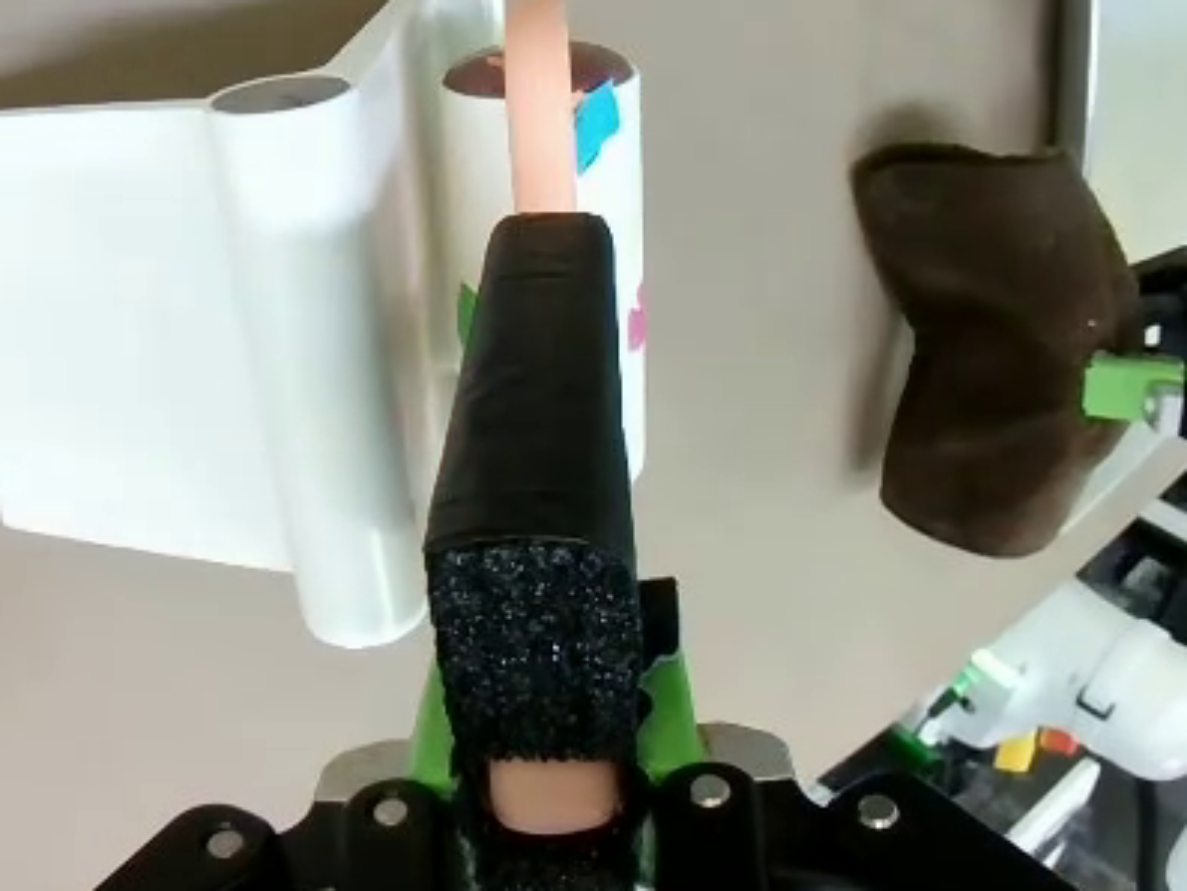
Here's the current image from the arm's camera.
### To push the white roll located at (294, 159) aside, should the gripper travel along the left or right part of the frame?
Left.

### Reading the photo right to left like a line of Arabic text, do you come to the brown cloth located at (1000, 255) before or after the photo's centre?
Before.

